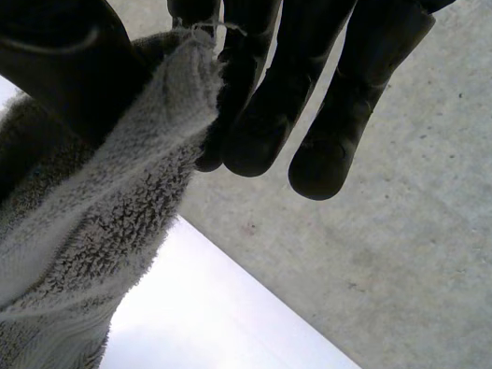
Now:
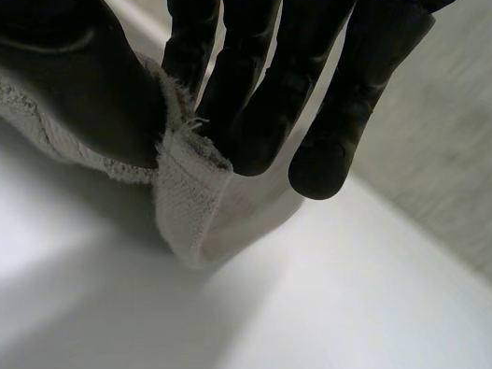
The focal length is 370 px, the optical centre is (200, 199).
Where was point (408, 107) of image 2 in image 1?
[316, 245]
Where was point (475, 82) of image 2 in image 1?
[362, 230]
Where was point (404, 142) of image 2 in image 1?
[315, 272]
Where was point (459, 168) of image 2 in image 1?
[357, 295]
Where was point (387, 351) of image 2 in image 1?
out of view
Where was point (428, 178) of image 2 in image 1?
[335, 302]
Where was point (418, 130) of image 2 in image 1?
[325, 263]
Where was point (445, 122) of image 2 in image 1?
[344, 258]
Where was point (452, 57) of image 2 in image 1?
[344, 209]
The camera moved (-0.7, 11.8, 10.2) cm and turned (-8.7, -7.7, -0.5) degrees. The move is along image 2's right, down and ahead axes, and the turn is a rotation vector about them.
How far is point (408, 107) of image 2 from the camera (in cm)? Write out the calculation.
In image 1: (316, 245)
Lens distortion: small
With the camera's turn undone = (316, 245) rotated by (8.7, 7.7, 0.5) degrees = (372, 191)
Parallax in y = 191 − 107 = 84 px
Pixels from centre = 191 − 199 = -8 px
Depth = (focal length × move down − pixels from centre × move ahead) ÷ parallax = (370 × 11.8 − (-8) × 10.2) ÷ 84 = (4366 − (-81.6)) ÷ 84 = 4447.6 ÷ 84 = 52.9 cm
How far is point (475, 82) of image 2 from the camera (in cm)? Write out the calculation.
In image 1: (362, 230)
Lens distortion: small
With the camera's turn undone = (362, 230) rotated by (8.7, 7.7, 0.5) degrees = (425, 176)
Parallax in y = 176 − 82 = 94 px
Pixels from centre = 176 − 199 = -23 px
Depth = (focal length × move down − pixels from centre × move ahead) ÷ parallax = (370 × 11.8 − (-23) × 10.2) ÷ 94 = (4366 − (-234.6)) ÷ 94 = 4600.6 ÷ 94 = 48.9 cm
